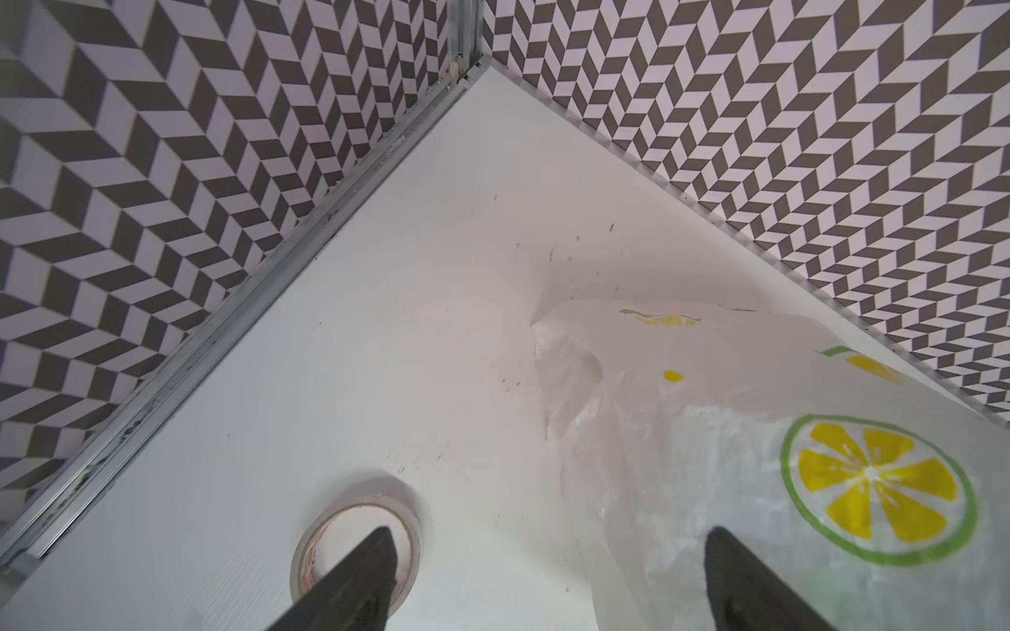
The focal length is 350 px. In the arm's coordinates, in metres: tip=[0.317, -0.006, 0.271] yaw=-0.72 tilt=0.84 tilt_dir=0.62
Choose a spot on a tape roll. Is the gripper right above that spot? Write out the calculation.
Tape roll: pixel (377, 491)
Where the gripper would land: (462, 495)
Offset right in the picture ≈ -0.073 m
Offset up in the picture ≈ 0.004 m
Picture right, in the arm's axes = (cos(yaw), sin(yaw)) = (cos(-0.72), sin(-0.72)) = (0.752, -0.659)
Picture up, in the arm's axes = (-sin(yaw), cos(yaw)) = (0.659, 0.752)
Move = offset right × picture right + offset up × picture up = -0.073 × (0.752, -0.659) + 0.004 × (0.659, 0.752) = (-0.052, 0.051) m
New position = tip + move = (0.317, -0.006) + (-0.052, 0.051) = (0.265, 0.045) m
Length of the move = √((-0.052)² + 0.051²) = 0.073 m
Lined up (within 0.02 m)? 0.073 ≥ 0.02, so no
